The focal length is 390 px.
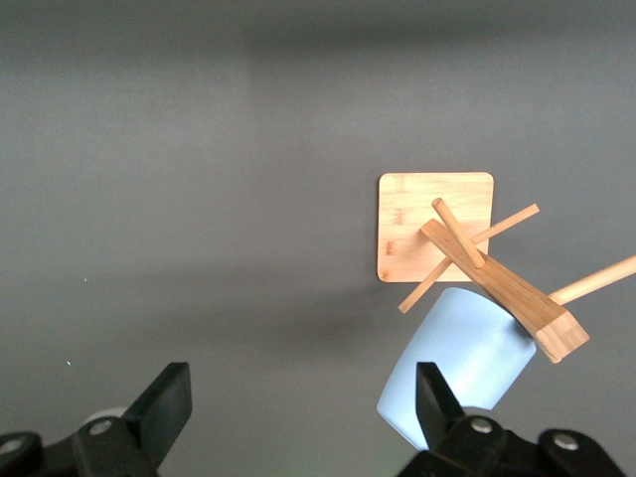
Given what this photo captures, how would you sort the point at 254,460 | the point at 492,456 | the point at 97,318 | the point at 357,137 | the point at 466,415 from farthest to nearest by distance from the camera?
the point at 254,460 > the point at 97,318 > the point at 357,137 > the point at 466,415 > the point at 492,456

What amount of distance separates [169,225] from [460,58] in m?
0.479

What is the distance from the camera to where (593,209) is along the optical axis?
1.835 ft

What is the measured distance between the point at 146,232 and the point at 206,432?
355mm

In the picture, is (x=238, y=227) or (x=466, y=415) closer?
(x=466, y=415)

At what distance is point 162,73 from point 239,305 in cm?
35.6

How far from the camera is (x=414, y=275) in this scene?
1.914 feet

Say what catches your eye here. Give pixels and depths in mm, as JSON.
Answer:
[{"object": "cup", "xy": [463, 368], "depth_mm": 257}]

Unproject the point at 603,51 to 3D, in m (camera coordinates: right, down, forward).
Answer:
(0.381, -0.255, 0.514)

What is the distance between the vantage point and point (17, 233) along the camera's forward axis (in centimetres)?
58.5

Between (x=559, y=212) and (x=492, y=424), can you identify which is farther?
(x=559, y=212)

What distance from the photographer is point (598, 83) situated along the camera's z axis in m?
0.523

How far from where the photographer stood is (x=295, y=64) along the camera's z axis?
0.527 m

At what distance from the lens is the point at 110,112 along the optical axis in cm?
54.5

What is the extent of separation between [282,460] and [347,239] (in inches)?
15.91

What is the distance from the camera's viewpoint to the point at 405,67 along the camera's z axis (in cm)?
52.5

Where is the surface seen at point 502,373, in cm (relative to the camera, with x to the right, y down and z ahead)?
(12.3, 9.0, 25.9)

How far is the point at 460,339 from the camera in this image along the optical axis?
26.5 centimetres
